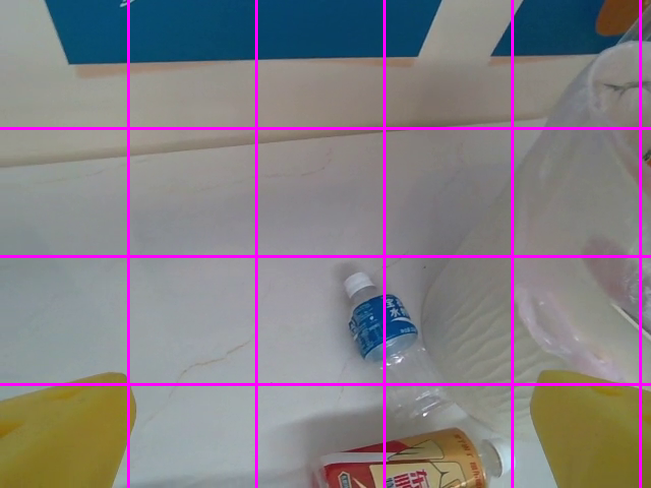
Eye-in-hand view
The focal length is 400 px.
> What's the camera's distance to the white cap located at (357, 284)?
about 43.9 centimetres
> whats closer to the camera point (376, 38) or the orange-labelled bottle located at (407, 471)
the orange-labelled bottle located at (407, 471)
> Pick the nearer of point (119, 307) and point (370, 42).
point (119, 307)
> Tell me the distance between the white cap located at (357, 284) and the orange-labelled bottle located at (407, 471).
about 18.5 centimetres
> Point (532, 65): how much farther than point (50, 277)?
about 21.6 centimetres
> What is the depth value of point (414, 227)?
about 54.3 centimetres
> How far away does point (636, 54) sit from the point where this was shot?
about 28.7 centimetres
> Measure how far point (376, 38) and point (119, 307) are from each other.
about 43.2 centimetres
